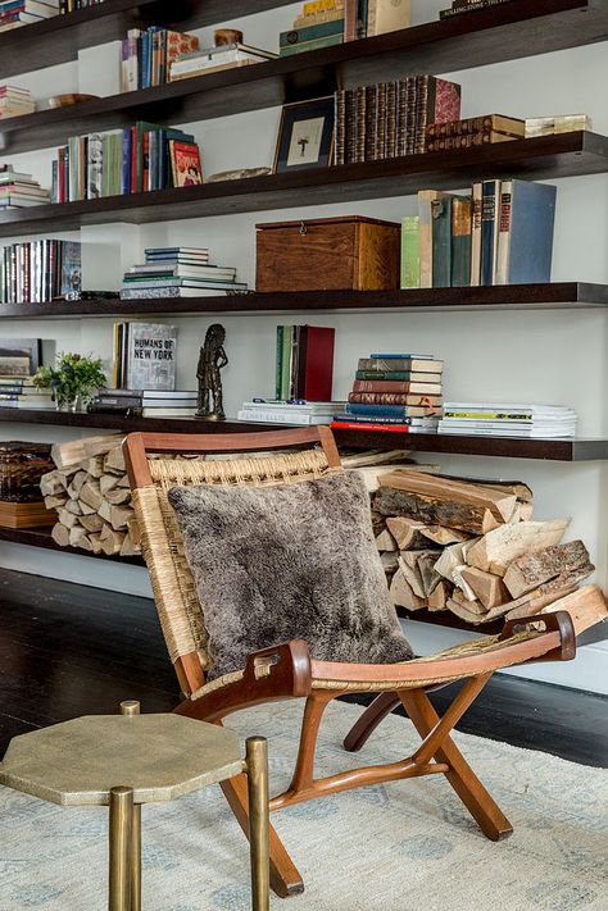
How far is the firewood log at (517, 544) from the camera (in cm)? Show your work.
Opposite edges: (479, 569), (566, 519)
Real size ≈ 27.7 cm
Apparent size = √((566 - 479)² + (569 - 519)²) = 100 px
Focal length ≈ 1170 px
Depth = focal length · real size / apparent size = 1170 · 27.7 / 100 = 324.1 cm
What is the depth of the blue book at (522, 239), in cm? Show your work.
Opposite edges: (529, 181), (523, 284)
Real size ≈ 28.4 cm
Apparent size = √((529 - 523)² + (284 - 181)²) = 103 px
Depth = focal length · real size / apparent size = 1170 · 28.4 / 103 = 322.6 cm
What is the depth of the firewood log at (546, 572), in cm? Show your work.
Opposite edges: (504, 585), (586, 547)
Real size ≈ 24.5 cm
Apparent size = √((586 - 504)² + (585 - 547)²) = 90 px
Depth = focal length · real size / apparent size = 1170 · 24.5 / 90 = 318.5 cm
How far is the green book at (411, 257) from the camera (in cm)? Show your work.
Opposite edges: (409, 216), (409, 290)
Real size ≈ 21.6 cm
Apparent size = 290 - 216 = 74 px
Depth = focal length · real size / apparent size = 1170 · 21.6 / 74 = 341.5 cm
